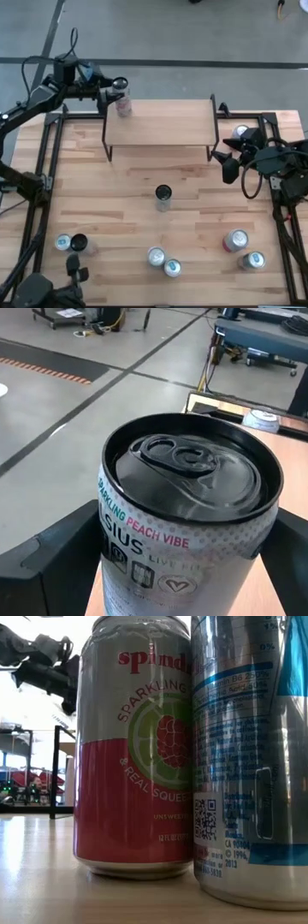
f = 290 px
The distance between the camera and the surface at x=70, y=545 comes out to 7 cm.
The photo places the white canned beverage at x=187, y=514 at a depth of 8 cm.
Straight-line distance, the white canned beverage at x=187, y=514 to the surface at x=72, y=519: 4 cm.
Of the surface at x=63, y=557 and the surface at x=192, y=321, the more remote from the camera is the surface at x=192, y=321.
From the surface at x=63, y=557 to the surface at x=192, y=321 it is 558 cm.
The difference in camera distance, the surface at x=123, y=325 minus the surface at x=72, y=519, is 431 cm.
